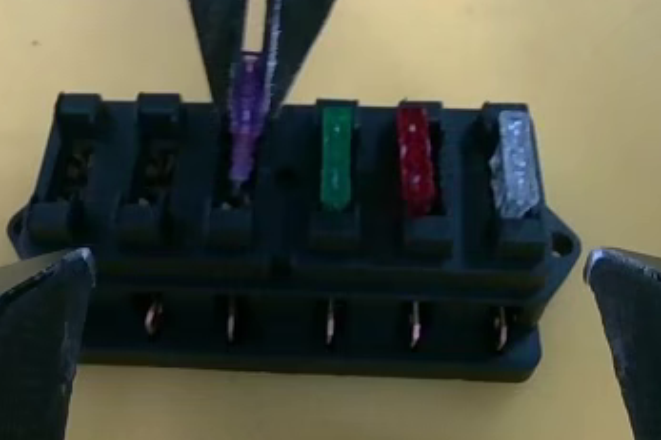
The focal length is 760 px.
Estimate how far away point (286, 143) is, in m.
0.130
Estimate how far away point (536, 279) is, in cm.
12.0
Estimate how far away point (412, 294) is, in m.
0.123
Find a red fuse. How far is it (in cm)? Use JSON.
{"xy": [416, 168], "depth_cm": 12.1}
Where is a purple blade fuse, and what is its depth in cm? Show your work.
Pixel: (246, 96)
Edge pixels: (248, 52), (248, 180)
Apparent size = 180 - 52 = 128 px
Physical size ≈ 2.0 cm
Distance = focal length × physical size / apparent size = 760 × 2.0 / 128 = 11.9 cm
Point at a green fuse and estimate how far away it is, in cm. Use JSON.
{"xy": [336, 119], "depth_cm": 12.5}
